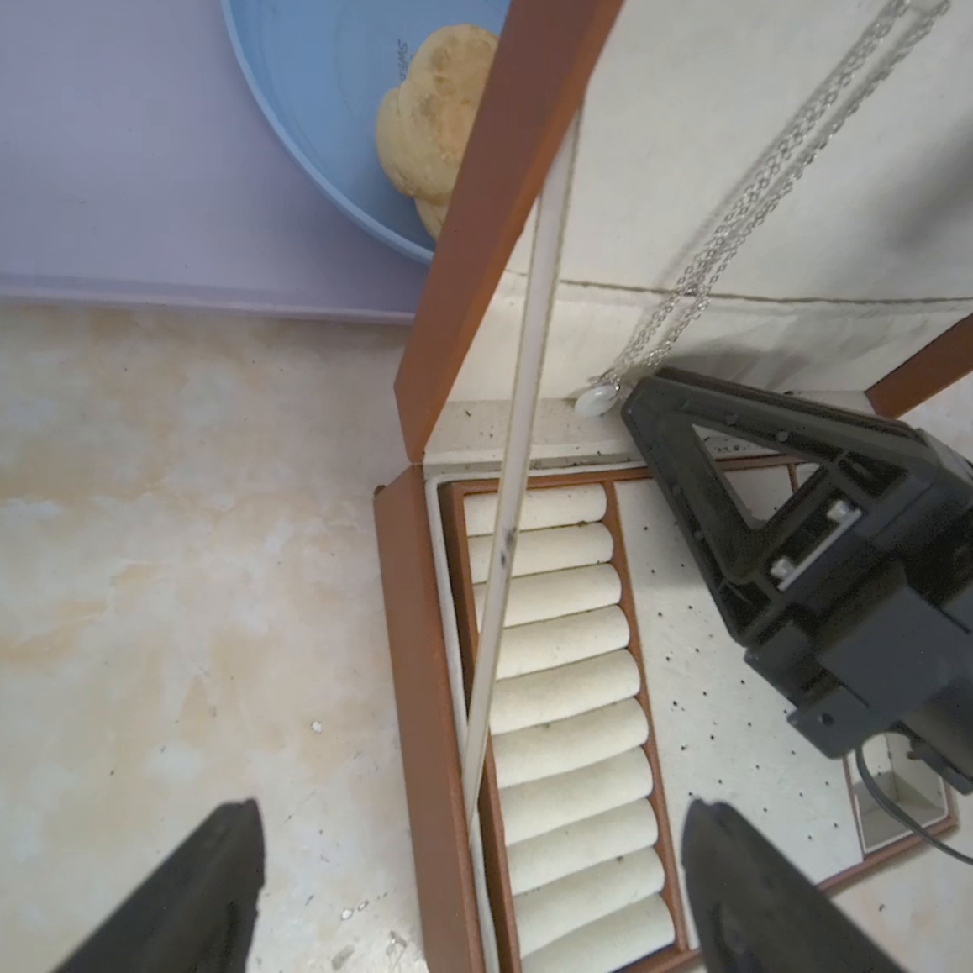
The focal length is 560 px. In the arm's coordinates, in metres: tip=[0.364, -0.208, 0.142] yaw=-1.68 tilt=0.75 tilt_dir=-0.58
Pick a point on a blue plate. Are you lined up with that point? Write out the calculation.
Blue plate: at (328, 29)
Spot straight below the gripper: (323, 703)
Gap right in the picture ≈ -0.011 m
Gap up in the picture ≈ 0.257 m
Picture right, in the arm's axes = (cos(yaw), sin(yaw)) = (cos(-1.68), sin(-1.68)) = (-0.109, -0.994)
Picture up, in the arm's axes = (-sin(yaw), cos(yaw)) = (0.994, -0.109)
Move = gap right × picture right + gap up × picture up = -0.011 × (-0.109, -0.994) + 0.257 × (0.994, -0.109) = (0.257, -0.017) m
New position = tip + move = (0.364, -0.208) + (0.257, -0.017) = (0.621, -0.225) m
Distance to move = √(0.257² + (-0.017)²) = 0.258 m
Lined up (within 0.02 m)? 0.258 ≥ 0.02, so no
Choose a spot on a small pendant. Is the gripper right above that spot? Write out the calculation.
Small pendant: at (597, 400)
Spot straight below the gripper: (323, 703)
Gap right in the picture ≈ 0.073 m
Gap up in the picture ≈ 0.097 m
Picture right, in the arm's axes = (cos(yaw), sin(yaw)) = (cos(-1.68), sin(-1.68)) = (-0.109, -0.994)
Picture up, in the arm's axes = (-sin(yaw), cos(yaw)) = (0.994, -0.109)
Move = gap right × picture right + gap up × picture up = 0.073 × (-0.109, -0.994) + 0.097 × (0.994, -0.109) = (0.088, -0.083) m
New position = tip + move = (0.364, -0.208) + (0.088, -0.083) = (0.452, -0.291) m
Distance to move = √(0.088² + (-0.083)²) = 0.121 m
Lined up (within 0.02 m)? 0.121 ≥ 0.02, so no
